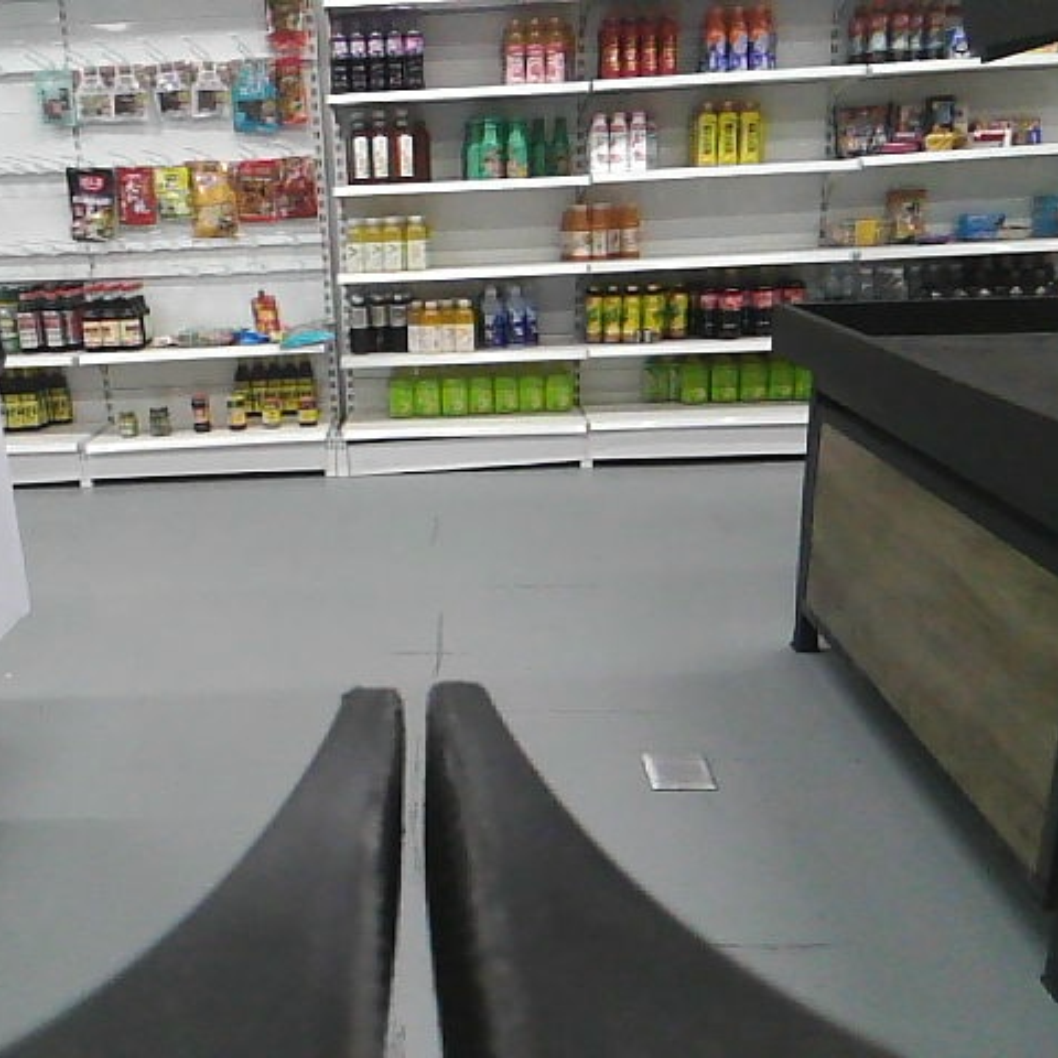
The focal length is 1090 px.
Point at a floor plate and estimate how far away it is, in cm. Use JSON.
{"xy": [677, 772], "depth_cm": 192.8}
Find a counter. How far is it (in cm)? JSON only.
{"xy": [937, 574], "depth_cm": 166.9}
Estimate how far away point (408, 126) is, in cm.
375.6
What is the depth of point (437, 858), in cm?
9.9
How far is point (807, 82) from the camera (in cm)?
380.2
